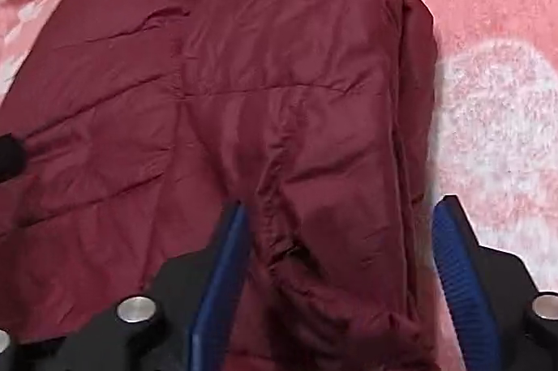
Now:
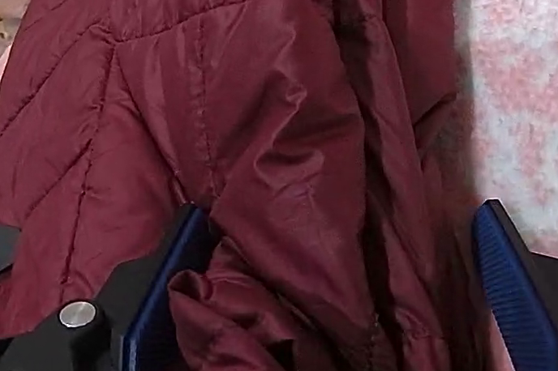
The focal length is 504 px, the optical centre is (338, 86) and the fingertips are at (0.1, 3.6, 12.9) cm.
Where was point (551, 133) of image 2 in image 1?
[484, 232]
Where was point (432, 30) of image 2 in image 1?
[416, 149]
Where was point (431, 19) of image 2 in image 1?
[417, 141]
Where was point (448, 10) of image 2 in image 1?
[425, 136]
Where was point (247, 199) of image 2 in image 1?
[312, 243]
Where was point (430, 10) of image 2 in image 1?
[417, 134]
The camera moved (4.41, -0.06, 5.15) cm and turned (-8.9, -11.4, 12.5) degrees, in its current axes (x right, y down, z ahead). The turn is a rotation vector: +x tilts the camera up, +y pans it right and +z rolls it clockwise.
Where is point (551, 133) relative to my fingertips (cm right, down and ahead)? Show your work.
In image 1: (484, 232)
Lens distortion: large, but it mostly cancels out here
Corrected for the turn = (484, 232) rotated by (8.9, 11.4, -12.5) degrees = (616, 112)
Parallax in x = 616 - 551 = 65 px
Pixels from centre = 616 - 338 = 278 px
Depth = (focal length * move right - pixels from centre * move ahead) / parallax = (504 * 4.41 - 278 * 5.15) / 65 = (2222.64 - 1431.7) / 65 = 790.94 / 65 = 12.2 cm
Right of the camera ~ 5.5 cm
Down from the camera ~ 1.2 cm
Offset = (right, down, depth) - fingertips = (5.5, 1.2, 12.2) - (0.1, 3.6, 12.9) = (5.4, -2.4, -0.7) cm
Between the fingers? no
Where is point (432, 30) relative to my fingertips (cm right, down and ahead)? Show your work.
In image 1: (416, 149)
Lens distortion: small
Corrected for the turn = (416, 149) rotated by (8.9, 11.4, -12.5) degrees = (526, 41)
Parallax in x = 526 - 432 = 94 px
Pixels from centre = 526 - 338 = 188 px
Depth = (focal length * move right - pixels from centre * move ahead) / parallax = (504 * 4.41 - 188 * 5.15) / 94 = (2222.64 - 968.2) / 94 = 1254.44 / 94 = 13.3 cm
Right of the camera = (x - centre x) * depth / focal length = (432 - 338) * 13.3 / 504 = 2.5 cm
Down from the camera = (y - centre y) * depth / focal length = (30 - 86) * 13.3 / 504 = -1.5 cm
Offset = (right, down, depth) - fingertips = (2.5, -1.5, 13.3) - (0.1, 3.6, 12.9) = (2.4, -5.1, 0.4) cm
Between the fingers? no
